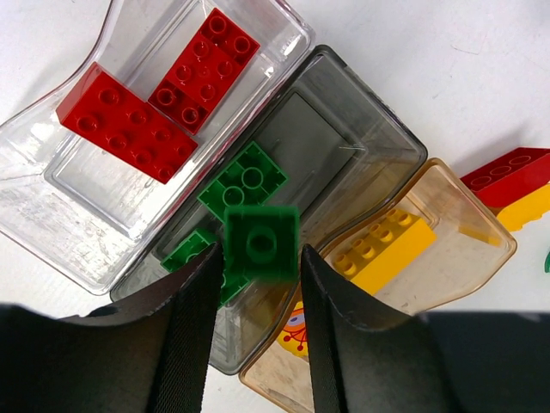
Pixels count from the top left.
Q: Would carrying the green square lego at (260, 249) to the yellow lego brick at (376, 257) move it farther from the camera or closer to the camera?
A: Farther.
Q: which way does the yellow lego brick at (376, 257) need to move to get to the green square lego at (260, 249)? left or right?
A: Left.
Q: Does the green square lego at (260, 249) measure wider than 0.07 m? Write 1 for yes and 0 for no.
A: 0
